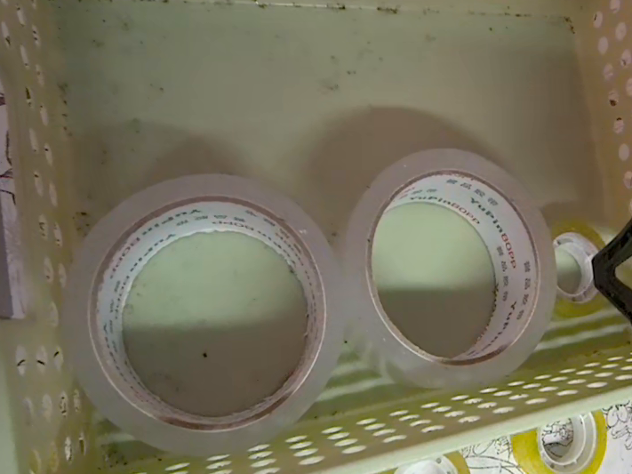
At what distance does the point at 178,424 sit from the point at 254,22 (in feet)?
0.59

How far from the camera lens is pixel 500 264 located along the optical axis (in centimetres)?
29.9

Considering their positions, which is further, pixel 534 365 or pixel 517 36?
pixel 517 36

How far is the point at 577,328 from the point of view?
302 mm

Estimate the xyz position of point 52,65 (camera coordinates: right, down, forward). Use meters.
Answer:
(-0.100, -0.064, 0.288)

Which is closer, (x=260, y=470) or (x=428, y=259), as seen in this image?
(x=260, y=470)

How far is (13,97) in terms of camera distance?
0.24 metres

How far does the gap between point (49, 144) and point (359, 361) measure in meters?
0.15

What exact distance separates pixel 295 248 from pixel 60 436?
0.10 metres

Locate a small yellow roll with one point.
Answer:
(572, 269)

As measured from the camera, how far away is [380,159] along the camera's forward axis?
30.7 centimetres

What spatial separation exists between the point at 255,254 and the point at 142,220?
0.06 m

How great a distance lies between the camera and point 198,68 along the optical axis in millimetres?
305

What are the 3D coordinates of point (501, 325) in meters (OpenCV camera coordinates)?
(0.090, 0.040, 0.279)

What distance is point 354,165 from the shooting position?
0.30m

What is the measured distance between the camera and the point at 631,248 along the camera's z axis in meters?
0.20

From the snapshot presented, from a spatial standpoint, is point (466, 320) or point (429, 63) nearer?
point (466, 320)

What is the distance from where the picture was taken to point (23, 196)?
0.24 meters
